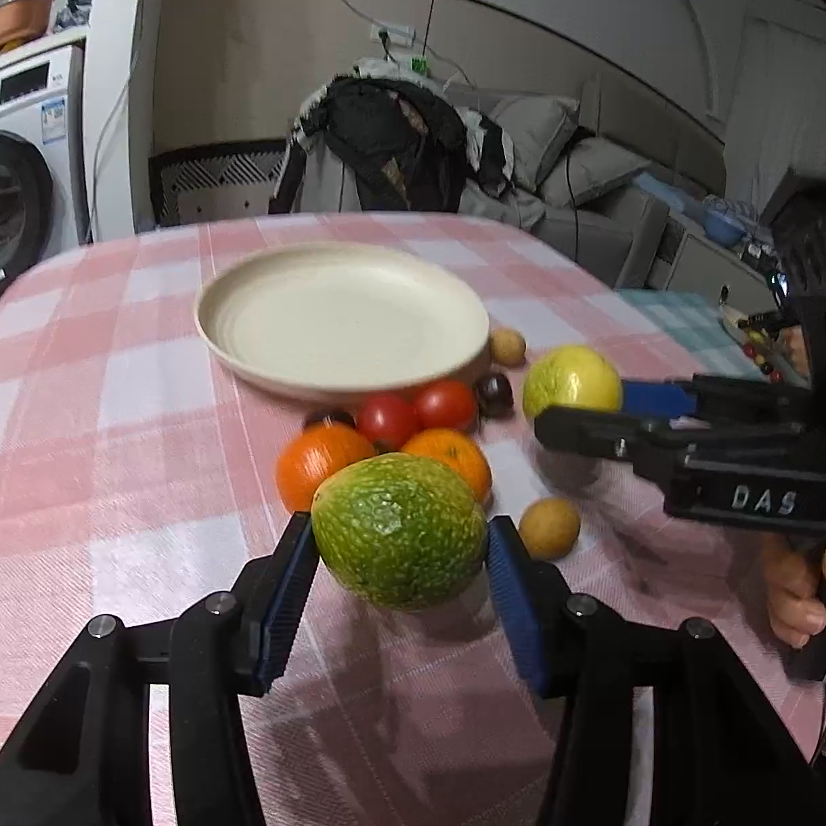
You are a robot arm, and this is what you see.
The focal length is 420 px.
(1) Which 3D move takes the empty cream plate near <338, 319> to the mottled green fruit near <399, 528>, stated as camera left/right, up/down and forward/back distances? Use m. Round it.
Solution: 0.04 right, 0.10 down, 0.19 back
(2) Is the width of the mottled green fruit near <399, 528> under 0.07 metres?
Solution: yes
